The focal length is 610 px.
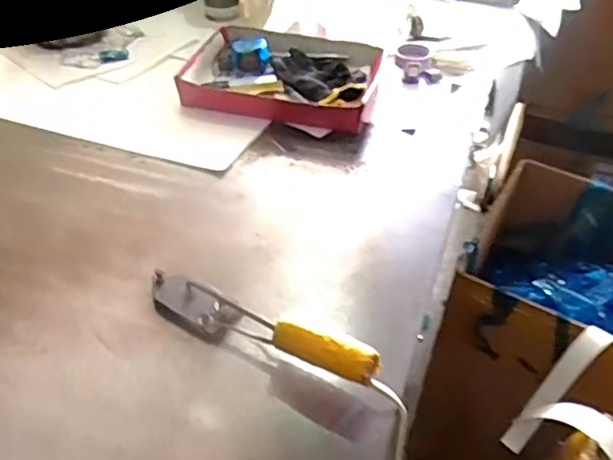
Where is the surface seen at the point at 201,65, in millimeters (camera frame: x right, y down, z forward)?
(-176, -275, 1015)

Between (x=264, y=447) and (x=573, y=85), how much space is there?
1557 mm

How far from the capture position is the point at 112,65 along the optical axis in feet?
3.544

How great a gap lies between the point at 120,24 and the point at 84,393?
0.869 meters

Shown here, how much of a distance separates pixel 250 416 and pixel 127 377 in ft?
0.433

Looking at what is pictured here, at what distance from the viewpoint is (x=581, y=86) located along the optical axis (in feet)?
5.638

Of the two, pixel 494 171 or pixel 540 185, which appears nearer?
pixel 540 185

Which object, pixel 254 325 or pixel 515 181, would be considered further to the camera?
pixel 515 181

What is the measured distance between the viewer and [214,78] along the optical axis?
1024 millimetres

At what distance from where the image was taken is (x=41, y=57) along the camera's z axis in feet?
3.566

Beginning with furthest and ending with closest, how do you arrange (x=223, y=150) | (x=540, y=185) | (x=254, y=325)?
1. (x=540, y=185)
2. (x=223, y=150)
3. (x=254, y=325)

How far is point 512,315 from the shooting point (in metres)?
0.998

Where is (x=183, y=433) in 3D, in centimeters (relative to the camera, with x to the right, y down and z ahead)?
(-11.0, 18.3, 54.6)

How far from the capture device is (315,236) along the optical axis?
747mm

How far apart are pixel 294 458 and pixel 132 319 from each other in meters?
0.236

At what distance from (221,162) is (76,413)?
1.364ft

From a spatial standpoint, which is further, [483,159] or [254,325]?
[483,159]

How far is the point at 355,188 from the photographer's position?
0.833 m

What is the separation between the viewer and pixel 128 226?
0.762 m

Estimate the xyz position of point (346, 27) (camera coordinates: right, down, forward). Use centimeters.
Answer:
(7.5, -38.1, 114.3)

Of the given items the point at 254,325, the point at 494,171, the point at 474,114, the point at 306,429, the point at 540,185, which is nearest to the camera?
the point at 306,429

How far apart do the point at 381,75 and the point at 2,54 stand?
0.677 metres

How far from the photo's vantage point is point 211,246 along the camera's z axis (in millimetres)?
744
